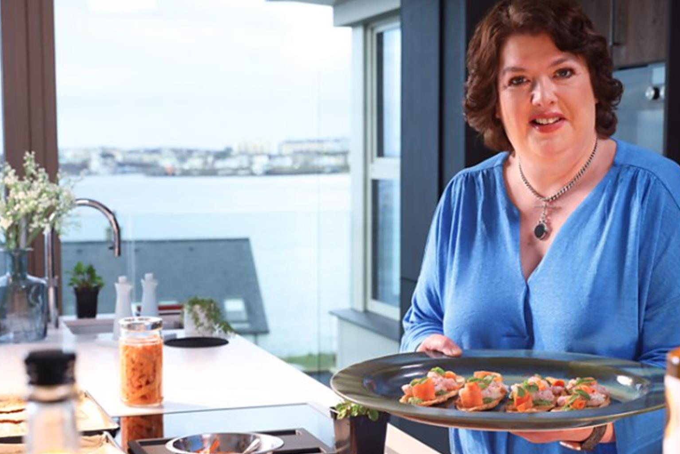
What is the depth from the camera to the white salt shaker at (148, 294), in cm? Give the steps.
Opposite edges: (149, 272), (149, 316)
Real size parallel to the image plane ≈ 13.7 cm
Apparent size = 316 - 272 = 44 px
Focal length ≈ 1020 px
Depth = focal length * real size / apparent size = 1020 * 13.7 / 44 = 317.6 cm
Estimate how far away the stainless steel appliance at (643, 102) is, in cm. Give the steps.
Opposite edges: (660, 62), (660, 154)
Real size parallel to the image plane ≈ 33.5 cm
Apparent size = 154 - 62 = 92 px
Depth = focal length * real size / apparent size = 1020 * 33.5 / 92 = 371.4 cm
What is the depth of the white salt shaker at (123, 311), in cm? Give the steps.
Opposite edges: (120, 275), (117, 338)
Real size parallel to the image plane ≈ 19.1 cm
Apparent size = sqrt((120 - 117)^2 + (338 - 275)^2) = 63 px
Depth = focal length * real size / apparent size = 1020 * 19.1 / 63 = 309.2 cm
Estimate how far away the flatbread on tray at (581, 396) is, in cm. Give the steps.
Opposite edges: (557, 398), (609, 395)
Real size parallel to the image plane ≈ 8.3 cm
Apparent size = sqrt((609 - 557)^2 + (398 - 395)^2) = 52 px
Depth = focal length * real size / apparent size = 1020 * 8.3 / 52 = 162.8 cm
